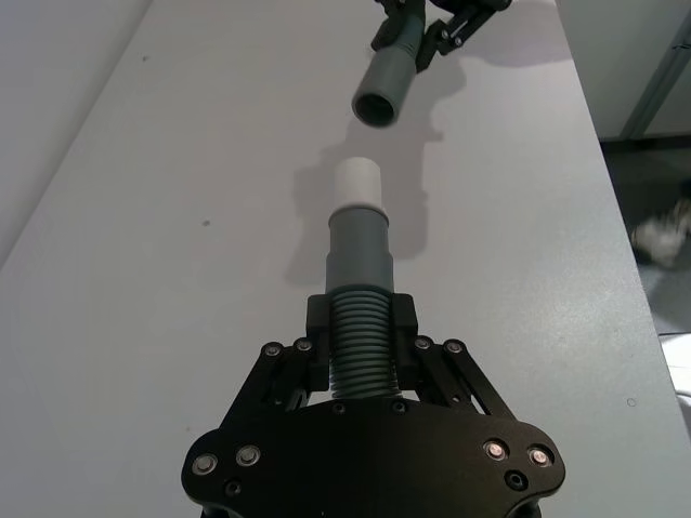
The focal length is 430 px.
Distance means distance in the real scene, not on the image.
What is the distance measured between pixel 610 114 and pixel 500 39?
835 mm

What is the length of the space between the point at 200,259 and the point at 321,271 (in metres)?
0.088

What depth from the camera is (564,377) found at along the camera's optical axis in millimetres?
253

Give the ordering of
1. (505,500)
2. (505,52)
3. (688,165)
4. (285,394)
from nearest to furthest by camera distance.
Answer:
(505,500)
(285,394)
(505,52)
(688,165)

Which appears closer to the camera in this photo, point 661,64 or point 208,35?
point 208,35

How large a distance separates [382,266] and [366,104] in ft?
0.378

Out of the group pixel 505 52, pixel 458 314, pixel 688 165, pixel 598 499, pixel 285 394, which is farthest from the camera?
pixel 688 165

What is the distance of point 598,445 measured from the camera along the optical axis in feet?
0.760

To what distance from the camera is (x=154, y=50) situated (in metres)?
0.462

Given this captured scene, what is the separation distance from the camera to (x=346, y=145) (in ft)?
1.211

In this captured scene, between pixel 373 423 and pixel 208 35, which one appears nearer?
pixel 373 423

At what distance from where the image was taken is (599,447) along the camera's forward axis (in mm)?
231

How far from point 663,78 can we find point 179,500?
1.251 m

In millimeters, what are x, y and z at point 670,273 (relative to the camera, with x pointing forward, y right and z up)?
(1018, 784, -34)

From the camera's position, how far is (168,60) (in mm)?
451

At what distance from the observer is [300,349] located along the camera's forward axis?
15.0 cm

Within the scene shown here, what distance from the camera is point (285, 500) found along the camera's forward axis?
0.097 metres

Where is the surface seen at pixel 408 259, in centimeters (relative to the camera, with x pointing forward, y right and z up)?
(30.5, 4.5, 0.0)

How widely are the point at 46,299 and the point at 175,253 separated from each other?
3.48 inches

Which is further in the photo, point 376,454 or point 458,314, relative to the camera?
point 458,314

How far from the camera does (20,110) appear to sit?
0.332 meters

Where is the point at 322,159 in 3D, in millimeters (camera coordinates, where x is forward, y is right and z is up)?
(363, -20, 85)

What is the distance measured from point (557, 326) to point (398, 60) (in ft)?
0.622
